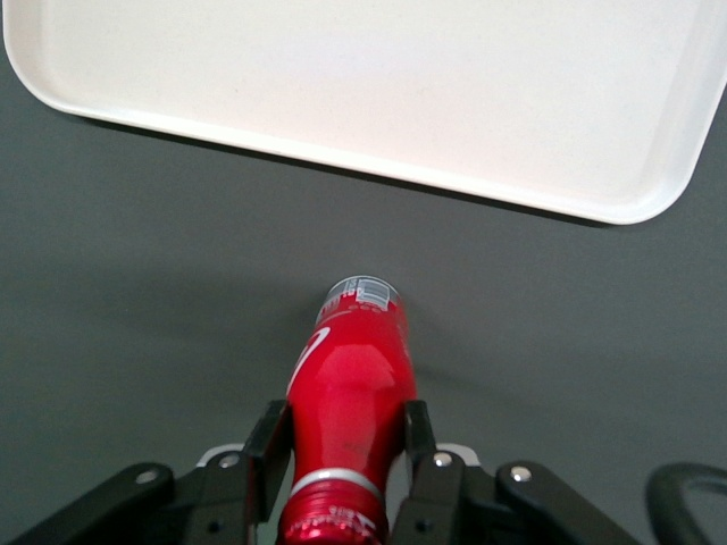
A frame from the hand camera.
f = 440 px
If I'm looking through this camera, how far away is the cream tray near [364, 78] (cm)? It's 24.2 cm away.
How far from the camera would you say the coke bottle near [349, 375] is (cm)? Around 16.2 cm.
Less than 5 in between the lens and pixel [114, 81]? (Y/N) N
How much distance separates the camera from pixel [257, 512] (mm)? Roughly 114 mm.
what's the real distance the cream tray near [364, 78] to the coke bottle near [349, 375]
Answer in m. Somewhere around 0.166 m.
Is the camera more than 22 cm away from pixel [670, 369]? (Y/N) Y
